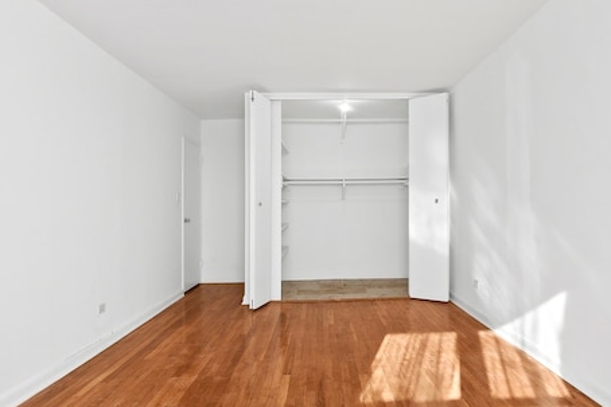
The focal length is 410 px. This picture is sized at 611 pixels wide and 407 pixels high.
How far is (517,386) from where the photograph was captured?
7.77 ft

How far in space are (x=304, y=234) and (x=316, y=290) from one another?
3.50 feet

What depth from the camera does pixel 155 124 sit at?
458cm

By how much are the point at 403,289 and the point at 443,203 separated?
4.51 ft

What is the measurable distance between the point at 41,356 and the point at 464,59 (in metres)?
3.97

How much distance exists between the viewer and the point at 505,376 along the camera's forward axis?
8.22 ft

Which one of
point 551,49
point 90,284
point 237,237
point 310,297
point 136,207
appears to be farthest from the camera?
point 237,237

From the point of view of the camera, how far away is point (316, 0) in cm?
265

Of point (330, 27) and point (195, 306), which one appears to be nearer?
point (330, 27)

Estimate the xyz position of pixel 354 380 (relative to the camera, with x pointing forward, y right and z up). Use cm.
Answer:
(257, 32, -113)

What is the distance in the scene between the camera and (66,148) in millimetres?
3009

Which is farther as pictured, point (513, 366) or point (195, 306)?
point (195, 306)

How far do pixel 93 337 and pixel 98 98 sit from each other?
6.19 ft

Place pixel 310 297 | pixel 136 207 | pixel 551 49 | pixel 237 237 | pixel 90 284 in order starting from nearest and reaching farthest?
1. pixel 551 49
2. pixel 90 284
3. pixel 136 207
4. pixel 310 297
5. pixel 237 237

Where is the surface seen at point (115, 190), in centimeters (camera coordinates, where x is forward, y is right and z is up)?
(367, -162, 11)

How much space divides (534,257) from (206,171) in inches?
186

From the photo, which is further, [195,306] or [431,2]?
[195,306]

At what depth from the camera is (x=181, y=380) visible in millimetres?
2667

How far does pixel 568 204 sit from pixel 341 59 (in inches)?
88.2

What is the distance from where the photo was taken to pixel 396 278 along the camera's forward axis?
19.8 feet

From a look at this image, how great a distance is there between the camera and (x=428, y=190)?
15.2ft

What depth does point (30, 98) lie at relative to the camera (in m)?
2.67

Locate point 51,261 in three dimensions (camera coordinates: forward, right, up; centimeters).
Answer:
(284, -166, -38)
